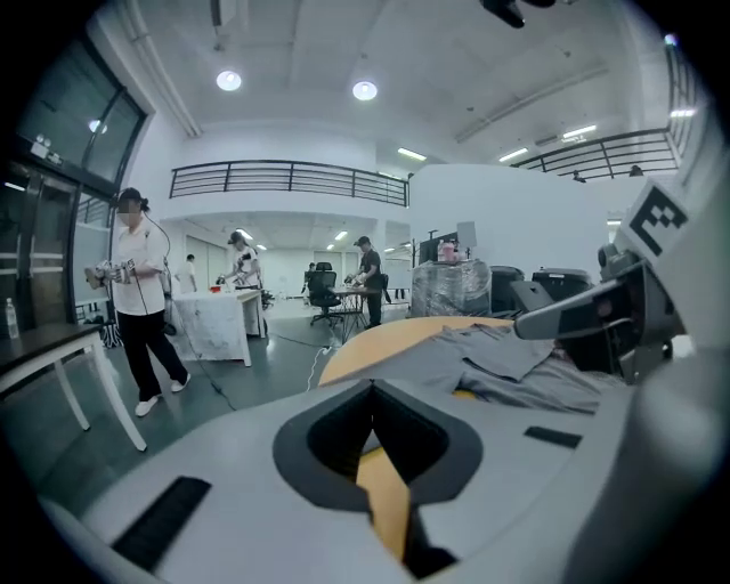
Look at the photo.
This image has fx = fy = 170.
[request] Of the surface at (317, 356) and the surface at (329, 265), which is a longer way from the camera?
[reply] surface at (329, 265)
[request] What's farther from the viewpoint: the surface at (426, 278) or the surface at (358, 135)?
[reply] surface at (358, 135)
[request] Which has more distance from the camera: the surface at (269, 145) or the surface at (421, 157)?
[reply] surface at (421, 157)
